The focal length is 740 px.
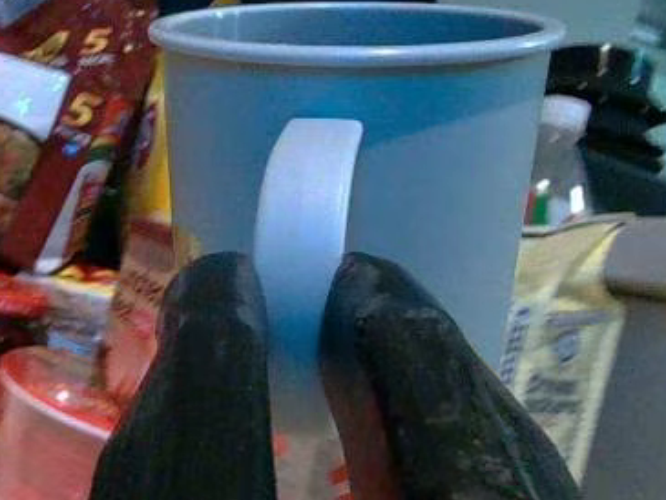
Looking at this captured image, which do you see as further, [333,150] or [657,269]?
[657,269]

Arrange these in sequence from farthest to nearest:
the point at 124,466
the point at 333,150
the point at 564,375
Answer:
the point at 564,375 > the point at 333,150 > the point at 124,466

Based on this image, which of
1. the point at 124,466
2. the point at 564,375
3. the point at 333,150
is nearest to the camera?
the point at 124,466

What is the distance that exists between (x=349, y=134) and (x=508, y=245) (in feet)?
0.182

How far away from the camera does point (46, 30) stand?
0.380 meters

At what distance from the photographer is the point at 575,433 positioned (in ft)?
1.119

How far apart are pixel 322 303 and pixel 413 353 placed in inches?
1.05

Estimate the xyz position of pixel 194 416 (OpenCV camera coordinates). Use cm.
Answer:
(-1.2, 1.4, 6.2)

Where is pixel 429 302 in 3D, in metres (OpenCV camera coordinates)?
(0.011, 0.006, 0.084)

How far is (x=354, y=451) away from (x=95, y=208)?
0.359 meters

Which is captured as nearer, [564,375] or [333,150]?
[333,150]

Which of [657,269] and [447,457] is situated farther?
[657,269]

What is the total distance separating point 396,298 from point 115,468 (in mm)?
37

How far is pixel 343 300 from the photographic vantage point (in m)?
0.090

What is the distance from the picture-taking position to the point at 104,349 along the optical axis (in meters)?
0.323

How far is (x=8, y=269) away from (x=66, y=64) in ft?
0.372

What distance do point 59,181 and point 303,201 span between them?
309 mm

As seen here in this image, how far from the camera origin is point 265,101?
0.393 feet

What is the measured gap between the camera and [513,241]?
15.7cm

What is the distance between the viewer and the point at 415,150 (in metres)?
0.124

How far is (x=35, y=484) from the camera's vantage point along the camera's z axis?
273 millimetres

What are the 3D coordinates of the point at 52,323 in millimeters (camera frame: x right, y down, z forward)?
(-141, 37, 358)

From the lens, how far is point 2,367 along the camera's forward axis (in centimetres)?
29.7
